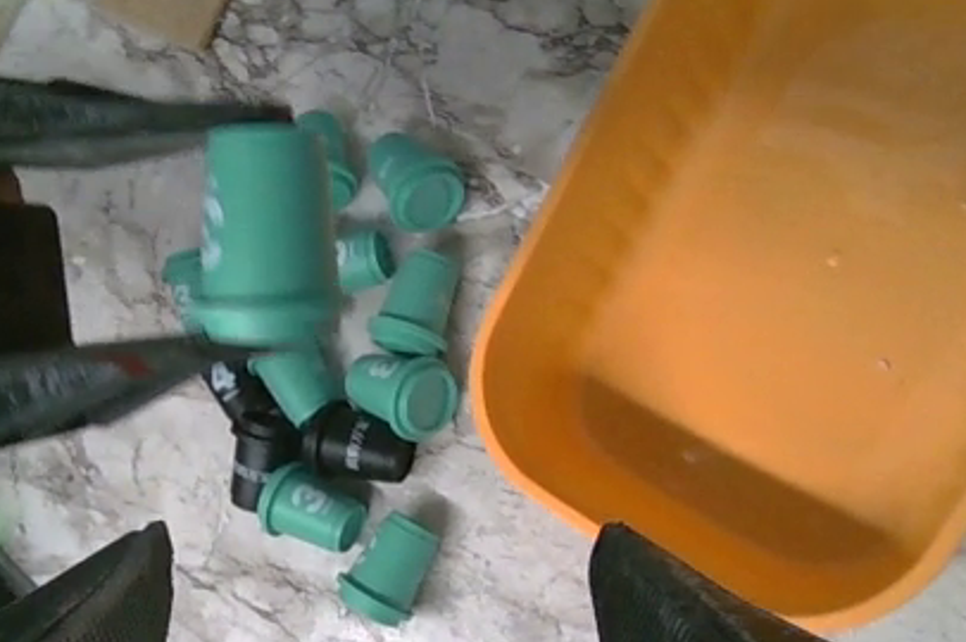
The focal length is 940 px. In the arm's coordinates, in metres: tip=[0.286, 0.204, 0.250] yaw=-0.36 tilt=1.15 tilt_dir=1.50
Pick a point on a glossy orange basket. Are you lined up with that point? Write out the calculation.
Glossy orange basket: pixel (836, 236)
Where the gripper would land if lowered vertically: (720, 592)
Error right in the picture ~ 0.050 m
Error up in the picture ~ 0.125 m
Picture right, in the arm's axes = (cos(yaw), sin(yaw)) = (cos(-0.36), sin(-0.36)) = (0.936, -0.352)
Picture up, in the arm's axes = (-sin(yaw), cos(yaw)) = (0.352, 0.936)
Move = error right * picture right + error up * picture up = 0.050 * (0.936, -0.352) + 0.125 * (0.352, 0.936) = (0.091, 0.099) m
New position = tip + move = (0.286, 0.204) + (0.091, 0.099) = (0.377, 0.303) m
Distance to move = sqrt(0.091**2 + 0.099**2) = 0.134 m
Lined up (within 0.02 m)? 0.134 >= 0.02, so no
